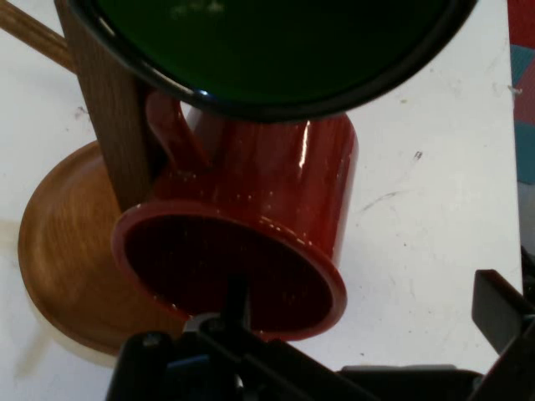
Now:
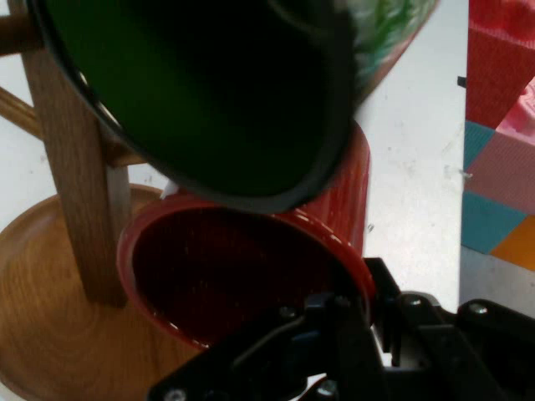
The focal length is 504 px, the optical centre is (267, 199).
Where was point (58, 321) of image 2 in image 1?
[107, 263]
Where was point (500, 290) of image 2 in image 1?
out of view
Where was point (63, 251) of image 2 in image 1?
[104, 196]
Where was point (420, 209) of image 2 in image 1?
[468, 131]
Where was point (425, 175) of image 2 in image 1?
[471, 95]
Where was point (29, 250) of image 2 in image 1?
[71, 196]
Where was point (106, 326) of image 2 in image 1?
hidden
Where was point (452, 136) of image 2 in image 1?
[499, 52]
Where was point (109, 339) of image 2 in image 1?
hidden
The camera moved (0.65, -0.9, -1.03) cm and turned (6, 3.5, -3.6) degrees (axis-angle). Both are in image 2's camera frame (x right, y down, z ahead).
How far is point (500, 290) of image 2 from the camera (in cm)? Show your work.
Same point in image 1: out of view, so can't triangulate
Depth by eye ≈ 109.4 cm
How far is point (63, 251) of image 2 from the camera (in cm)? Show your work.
Same point in image 1: (104, 196)
Lens distortion: small
Corrected for the turn = (104, 196) rotated by (-6, -3.5, 3.6) degrees = (67, 238)
Parallax in y = 238 − 251 = -13 px
Pixels from centre = 238 − 199 = 39 px
Depth = (focal length × move down − pixels from centre × move ahead) / parallax = (504 × (-0.9) − 39 × (-1.03)) / (-13) = (-453.6 − (-40.17)) / (-13) = -413.43 / (-13) = 31.8 cm
